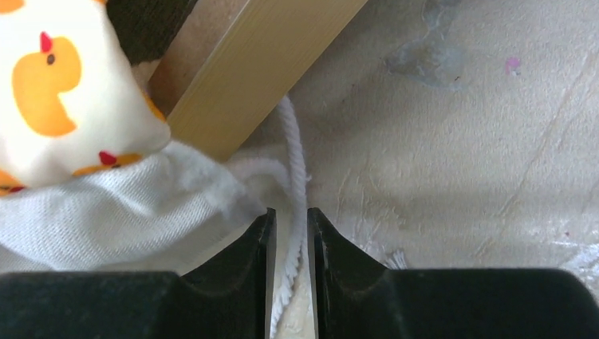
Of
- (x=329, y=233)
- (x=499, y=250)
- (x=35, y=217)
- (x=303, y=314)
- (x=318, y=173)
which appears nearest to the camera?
(x=35, y=217)

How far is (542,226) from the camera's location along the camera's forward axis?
5.43 inches

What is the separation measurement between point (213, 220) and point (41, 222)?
35 mm

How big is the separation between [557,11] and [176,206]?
0.471 ft

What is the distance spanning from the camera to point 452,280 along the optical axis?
0.04 m

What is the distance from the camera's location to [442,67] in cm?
14.1

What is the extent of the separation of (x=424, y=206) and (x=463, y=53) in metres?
0.07

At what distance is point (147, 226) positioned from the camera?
75 millimetres

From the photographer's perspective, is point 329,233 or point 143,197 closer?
point 143,197

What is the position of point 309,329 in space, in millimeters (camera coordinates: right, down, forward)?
(5, 90, 194)

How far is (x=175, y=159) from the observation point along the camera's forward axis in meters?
0.07

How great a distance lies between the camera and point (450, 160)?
14.7 cm

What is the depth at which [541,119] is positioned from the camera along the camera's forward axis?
131 mm

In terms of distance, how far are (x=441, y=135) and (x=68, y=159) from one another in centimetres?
13.4

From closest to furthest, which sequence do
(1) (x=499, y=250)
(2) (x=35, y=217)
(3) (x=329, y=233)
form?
(2) (x=35, y=217)
(3) (x=329, y=233)
(1) (x=499, y=250)

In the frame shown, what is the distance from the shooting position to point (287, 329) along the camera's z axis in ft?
0.66

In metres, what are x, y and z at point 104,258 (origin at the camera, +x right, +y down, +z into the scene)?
(-0.042, 0.019, 0.073)

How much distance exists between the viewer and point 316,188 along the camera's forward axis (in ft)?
0.57

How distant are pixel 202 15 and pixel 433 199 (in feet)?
0.41

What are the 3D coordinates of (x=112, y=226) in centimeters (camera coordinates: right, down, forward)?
(-3.9, 1.2, 7.1)

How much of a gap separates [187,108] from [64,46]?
2.9 centimetres

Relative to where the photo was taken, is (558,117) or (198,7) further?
(558,117)

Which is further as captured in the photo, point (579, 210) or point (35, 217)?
point (579, 210)
